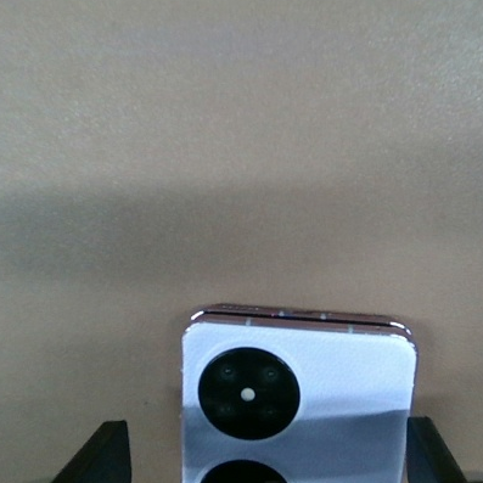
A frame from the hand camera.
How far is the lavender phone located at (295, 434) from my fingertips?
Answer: Approx. 0.6 inches
